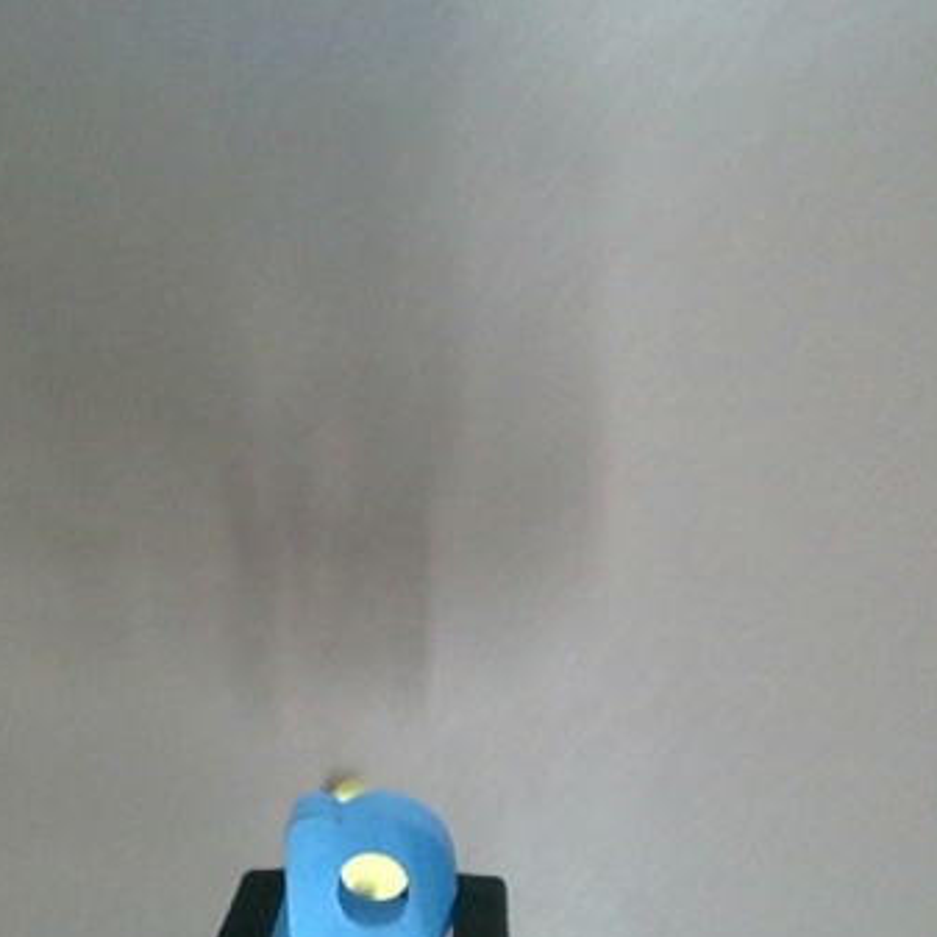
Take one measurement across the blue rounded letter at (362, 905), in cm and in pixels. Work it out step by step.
Actual span: about 2.3 cm
Opposite edges: (284, 905), (454, 905)
Apparent span = 454 - 284 = 170 px
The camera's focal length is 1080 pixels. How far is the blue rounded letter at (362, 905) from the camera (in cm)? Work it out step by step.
Distance from the camera = focal length * actual span / apparent span = 1080 * 2.3 / 170 = 14.6 cm
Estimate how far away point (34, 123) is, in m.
0.210
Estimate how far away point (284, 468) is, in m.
0.220
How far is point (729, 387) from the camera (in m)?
0.221
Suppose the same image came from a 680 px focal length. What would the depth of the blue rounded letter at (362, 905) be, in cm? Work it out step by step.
Distance from the camera = focal length * actual span / apparent span = 680 * 2.3 / 170 = 9.2 cm
